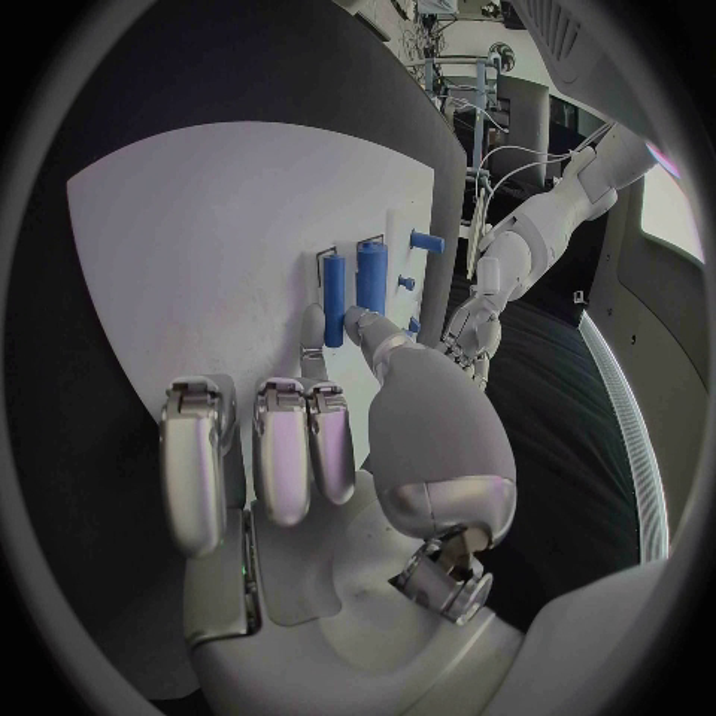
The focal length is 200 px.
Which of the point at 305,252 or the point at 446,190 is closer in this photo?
the point at 305,252

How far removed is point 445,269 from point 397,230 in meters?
0.366

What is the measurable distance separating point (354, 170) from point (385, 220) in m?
0.062

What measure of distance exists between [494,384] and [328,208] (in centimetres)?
135.3

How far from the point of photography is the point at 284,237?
4.25 inches

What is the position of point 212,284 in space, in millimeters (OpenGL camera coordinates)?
(-69, 29, -82)

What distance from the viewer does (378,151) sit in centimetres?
14.9

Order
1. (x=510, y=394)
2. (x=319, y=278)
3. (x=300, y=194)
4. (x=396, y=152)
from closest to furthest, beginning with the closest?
(x=300, y=194) → (x=319, y=278) → (x=396, y=152) → (x=510, y=394)

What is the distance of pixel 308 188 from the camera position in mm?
109

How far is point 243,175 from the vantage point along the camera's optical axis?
7.7 centimetres

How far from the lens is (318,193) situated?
0.116m

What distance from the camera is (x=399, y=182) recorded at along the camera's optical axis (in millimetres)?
189

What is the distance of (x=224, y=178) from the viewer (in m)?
0.070

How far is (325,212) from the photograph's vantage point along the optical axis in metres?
0.126

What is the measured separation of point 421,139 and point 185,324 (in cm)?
31.9

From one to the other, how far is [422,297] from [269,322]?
339mm

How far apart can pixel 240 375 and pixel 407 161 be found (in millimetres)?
253

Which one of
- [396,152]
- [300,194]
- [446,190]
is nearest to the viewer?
[300,194]

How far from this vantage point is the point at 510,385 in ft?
3.573

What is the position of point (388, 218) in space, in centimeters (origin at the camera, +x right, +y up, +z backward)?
(3.8, 11.7, -19.0)

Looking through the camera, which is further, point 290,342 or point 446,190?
point 446,190

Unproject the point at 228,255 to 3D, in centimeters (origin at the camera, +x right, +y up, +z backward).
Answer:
(-6.2, 4.1, -8.5)

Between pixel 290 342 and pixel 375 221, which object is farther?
pixel 375 221
